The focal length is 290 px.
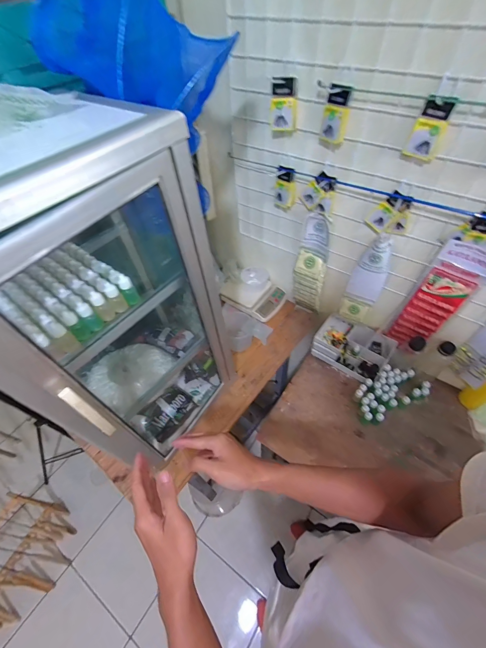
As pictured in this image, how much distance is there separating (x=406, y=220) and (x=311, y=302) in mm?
392

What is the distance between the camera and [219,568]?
121.2 centimetres

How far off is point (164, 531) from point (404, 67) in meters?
0.818

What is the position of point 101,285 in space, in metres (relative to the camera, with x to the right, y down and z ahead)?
(-0.217, -0.059, 0.442)

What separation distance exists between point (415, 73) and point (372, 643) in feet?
2.519

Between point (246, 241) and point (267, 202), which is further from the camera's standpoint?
point (246, 241)

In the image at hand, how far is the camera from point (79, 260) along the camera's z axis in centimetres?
49.1

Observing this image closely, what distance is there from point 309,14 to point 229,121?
0.926ft

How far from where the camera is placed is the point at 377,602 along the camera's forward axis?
0.287 metres

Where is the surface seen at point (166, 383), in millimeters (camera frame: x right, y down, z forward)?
(-202, 158, 760)

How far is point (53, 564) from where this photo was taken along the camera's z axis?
124.2cm

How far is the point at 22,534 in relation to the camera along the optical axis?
1.206m

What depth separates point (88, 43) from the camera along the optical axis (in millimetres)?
460

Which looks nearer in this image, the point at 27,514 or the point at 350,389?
the point at 350,389

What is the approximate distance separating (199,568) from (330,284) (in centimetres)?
124.6

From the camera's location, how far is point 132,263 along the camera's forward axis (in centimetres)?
72.8

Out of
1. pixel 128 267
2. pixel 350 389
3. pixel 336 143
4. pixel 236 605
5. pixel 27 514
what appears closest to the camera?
pixel 336 143

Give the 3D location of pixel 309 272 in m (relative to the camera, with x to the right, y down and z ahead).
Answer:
(0.204, -0.157, 0.887)

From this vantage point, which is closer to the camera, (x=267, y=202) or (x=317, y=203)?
(x=317, y=203)

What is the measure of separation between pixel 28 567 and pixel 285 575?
1.346 m

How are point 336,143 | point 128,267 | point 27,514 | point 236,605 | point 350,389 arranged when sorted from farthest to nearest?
point 27,514 → point 236,605 → point 350,389 → point 128,267 → point 336,143

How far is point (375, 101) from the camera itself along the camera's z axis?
1.814ft

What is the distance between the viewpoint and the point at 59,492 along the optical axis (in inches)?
55.26
